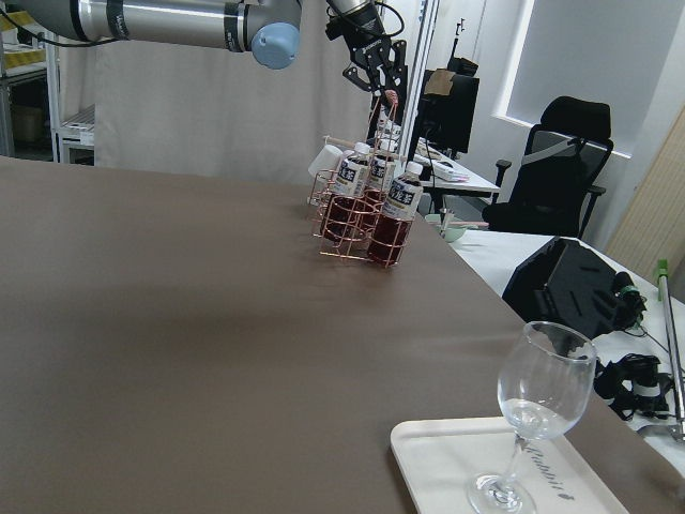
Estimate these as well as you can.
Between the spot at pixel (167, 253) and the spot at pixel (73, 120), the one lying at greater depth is the spot at pixel (73, 120).
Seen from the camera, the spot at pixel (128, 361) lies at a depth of 634 millimeters.
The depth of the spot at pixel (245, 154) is 2035 millimeters.
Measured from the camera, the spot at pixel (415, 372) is 705 millimeters away.
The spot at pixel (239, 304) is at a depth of 806 millimeters.
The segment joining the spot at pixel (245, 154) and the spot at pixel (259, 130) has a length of 116 millimeters.
